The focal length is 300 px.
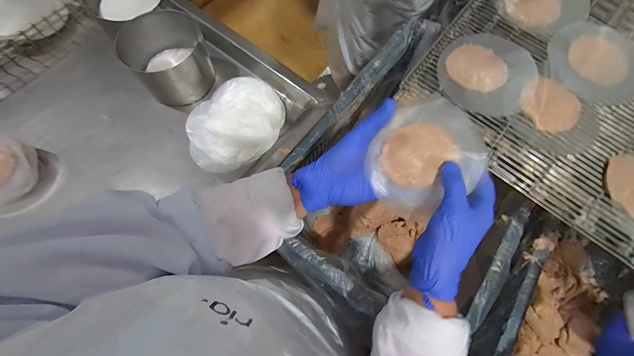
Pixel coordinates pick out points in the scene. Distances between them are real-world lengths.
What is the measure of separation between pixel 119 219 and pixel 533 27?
554mm

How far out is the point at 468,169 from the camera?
12.38 inches

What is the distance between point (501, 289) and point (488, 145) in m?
0.22

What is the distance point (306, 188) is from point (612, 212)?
357 mm

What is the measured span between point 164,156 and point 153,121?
0.261 feet

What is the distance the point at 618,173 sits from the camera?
348mm

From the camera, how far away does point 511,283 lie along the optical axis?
17.51 inches

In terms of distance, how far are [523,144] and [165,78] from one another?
0.57 metres

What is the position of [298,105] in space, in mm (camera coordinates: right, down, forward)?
(-39, -152, 613)

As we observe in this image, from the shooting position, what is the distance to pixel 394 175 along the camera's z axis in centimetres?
33.4

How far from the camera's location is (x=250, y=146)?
0.56 meters

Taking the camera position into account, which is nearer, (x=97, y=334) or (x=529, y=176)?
(x=97, y=334)

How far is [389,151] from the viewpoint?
13.08 inches

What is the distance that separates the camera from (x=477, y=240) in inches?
11.74

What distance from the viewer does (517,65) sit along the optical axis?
387 mm

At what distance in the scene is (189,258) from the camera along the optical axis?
0.30 metres

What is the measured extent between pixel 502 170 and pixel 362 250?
37.0 cm

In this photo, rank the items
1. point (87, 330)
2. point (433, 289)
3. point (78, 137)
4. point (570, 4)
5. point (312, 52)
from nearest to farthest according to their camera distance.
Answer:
point (87, 330)
point (433, 289)
point (570, 4)
point (78, 137)
point (312, 52)

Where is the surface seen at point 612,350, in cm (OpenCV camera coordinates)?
(31.9, 18.6, 31.9)

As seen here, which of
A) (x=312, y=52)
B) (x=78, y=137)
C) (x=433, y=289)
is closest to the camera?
(x=433, y=289)

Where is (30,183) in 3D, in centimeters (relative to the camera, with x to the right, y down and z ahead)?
(-49.8, 1.0, 51.2)

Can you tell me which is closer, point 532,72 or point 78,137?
point 532,72
